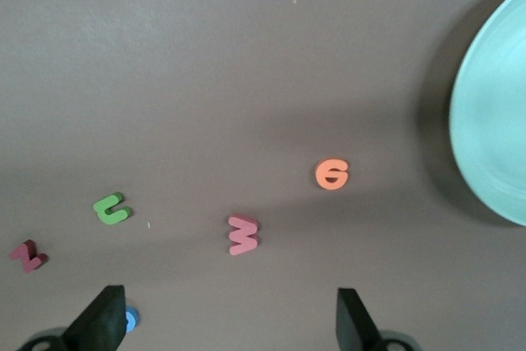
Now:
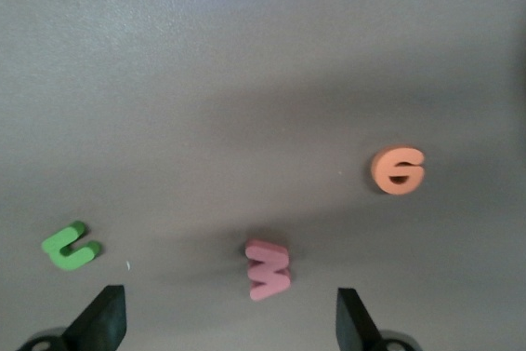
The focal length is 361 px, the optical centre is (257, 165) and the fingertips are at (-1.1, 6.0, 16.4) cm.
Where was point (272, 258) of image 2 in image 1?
[246, 226]
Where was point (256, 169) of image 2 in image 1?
[239, 167]
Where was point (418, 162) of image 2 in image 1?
[344, 169]
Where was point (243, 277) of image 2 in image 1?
[225, 238]
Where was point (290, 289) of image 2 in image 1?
[257, 248]
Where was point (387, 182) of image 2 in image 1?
[324, 181]
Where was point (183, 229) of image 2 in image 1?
[188, 203]
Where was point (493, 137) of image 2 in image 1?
[394, 157]
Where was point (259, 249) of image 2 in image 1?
[238, 219]
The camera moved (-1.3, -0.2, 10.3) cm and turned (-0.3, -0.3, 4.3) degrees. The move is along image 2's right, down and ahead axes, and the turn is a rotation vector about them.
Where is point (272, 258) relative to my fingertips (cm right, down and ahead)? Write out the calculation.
In image 1: (246, 226)
Lens distortion: small
Corrected for the turn = (246, 226) rotated by (0.3, 0.3, -4.3) degrees = (252, 225)
Parallax in y = 225 - 258 = -33 px
Pixels from centre = 225 - 165 = 60 px
Depth = (focal length * move down - pixels from centre * move ahead) / parallax = (361 * (-0.2) - 60 * 10.3) / (-33) = (-72.2 - 618) / (-33) = -690.2 / (-33) = 20.9 cm
Right of the camera = (x - centre x) * depth / focal length = (272 - 257) * 20.9 / 361 = 0.9 cm
Down from the camera = (y - centre y) * depth / focal length = (258 - 165) * 20.9 / 361 = 5.4 cm
Offset = (right, down, depth) - fingertips = (0.9, 5.4, 20.9) - (-1.1, 6.0, 16.4) = (2.0, -0.6, 4.5) cm
Between the fingers? no
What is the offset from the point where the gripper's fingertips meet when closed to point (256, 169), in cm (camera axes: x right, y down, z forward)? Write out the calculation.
In image 1: (239, 167)
Lens distortion: small
Corrected for the turn = (239, 167) rotated by (0.3, 0.3, -4.3) degrees = (241, 166)
Parallax in x = 241 - 256 = -15 px
Pixels from centre = 241 - 257 = -16 px
Depth = (focal length * move right - pixels from centre * move ahead) / parallax = (361 * (-1.3) - (-16) * 10.3) / (-15) = (-469.3 - (-164.8)) / (-15) = -304.5 / (-15) = 20.3 cm
Right of the camera = (x - centre x) * depth / focal length = (256 - 257) * 20.3 / 361 = -0.1 cm
Down from the camera = (y - centre y) * depth / focal length = (169 - 165) * 20.3 / 361 = 0.2 cm
Offset = (right, down, depth) - fingertips = (-0.1, 0.2, 20.3) - (-1.1, 6.0, 16.4) = (1.0, -5.8, 3.9) cm
Between the fingers? no
